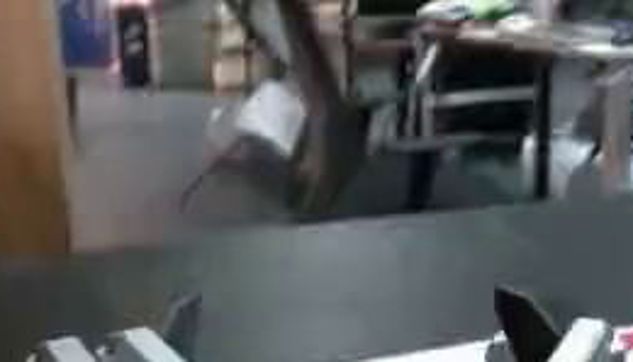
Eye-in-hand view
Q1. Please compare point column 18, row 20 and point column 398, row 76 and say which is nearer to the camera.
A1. Point column 18, row 20.

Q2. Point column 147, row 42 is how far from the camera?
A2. 7.137 m.

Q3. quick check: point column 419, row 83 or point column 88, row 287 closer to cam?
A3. Point column 88, row 287.

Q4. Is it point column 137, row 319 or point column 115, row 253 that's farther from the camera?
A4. Point column 115, row 253.

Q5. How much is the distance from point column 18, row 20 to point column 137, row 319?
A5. 0.683 m.

